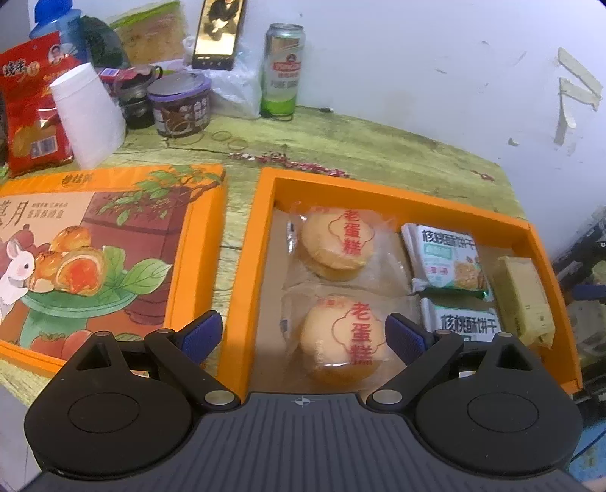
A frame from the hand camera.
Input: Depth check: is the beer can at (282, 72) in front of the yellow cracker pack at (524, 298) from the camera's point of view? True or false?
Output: False
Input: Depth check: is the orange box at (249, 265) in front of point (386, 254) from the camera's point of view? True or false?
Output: True
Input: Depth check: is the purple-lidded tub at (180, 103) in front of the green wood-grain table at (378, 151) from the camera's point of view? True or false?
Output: True
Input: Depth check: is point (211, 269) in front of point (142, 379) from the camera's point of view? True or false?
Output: False
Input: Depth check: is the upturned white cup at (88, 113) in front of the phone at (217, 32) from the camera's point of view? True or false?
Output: True
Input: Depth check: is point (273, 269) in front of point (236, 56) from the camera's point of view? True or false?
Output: True
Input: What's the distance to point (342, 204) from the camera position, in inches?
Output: 12.0in
